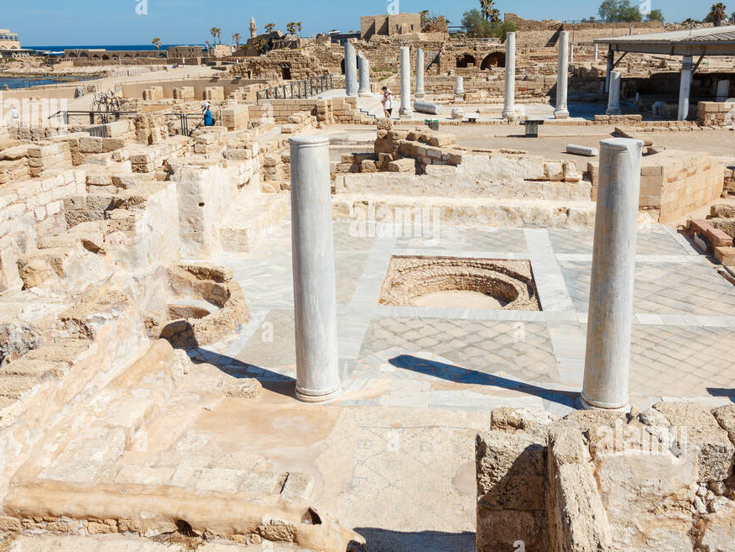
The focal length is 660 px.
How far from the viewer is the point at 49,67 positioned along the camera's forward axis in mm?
71532

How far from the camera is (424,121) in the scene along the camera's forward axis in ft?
83.5

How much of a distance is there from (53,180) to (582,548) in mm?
10404

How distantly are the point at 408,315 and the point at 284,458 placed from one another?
11.3ft

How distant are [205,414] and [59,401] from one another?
1.39m

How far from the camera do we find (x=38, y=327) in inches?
235

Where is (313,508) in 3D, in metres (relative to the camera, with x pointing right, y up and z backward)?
(-0.33, -1.44, -4.14)

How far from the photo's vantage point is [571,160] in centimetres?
1726

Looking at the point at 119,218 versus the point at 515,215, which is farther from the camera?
the point at 515,215

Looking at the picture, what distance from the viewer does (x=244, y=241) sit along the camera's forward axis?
10.9m

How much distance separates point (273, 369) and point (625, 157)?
4190 mm

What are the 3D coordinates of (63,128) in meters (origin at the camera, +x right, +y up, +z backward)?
(-8.37, 4.08, -18.52)

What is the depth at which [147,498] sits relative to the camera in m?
4.21

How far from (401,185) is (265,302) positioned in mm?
5917

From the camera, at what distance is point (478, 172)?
45.3 ft

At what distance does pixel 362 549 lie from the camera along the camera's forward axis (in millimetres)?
4279

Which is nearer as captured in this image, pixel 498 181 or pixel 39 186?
pixel 39 186

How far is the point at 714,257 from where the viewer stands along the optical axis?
35.3 feet

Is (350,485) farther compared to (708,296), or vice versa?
(708,296)

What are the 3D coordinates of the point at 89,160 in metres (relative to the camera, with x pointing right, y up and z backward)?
(-5.78, 2.42, -13.96)

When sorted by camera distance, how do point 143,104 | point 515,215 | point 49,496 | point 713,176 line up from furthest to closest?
point 143,104 > point 713,176 > point 515,215 > point 49,496

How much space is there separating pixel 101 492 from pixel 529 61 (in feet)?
152

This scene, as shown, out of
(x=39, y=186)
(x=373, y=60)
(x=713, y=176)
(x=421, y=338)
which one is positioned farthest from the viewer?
(x=373, y=60)
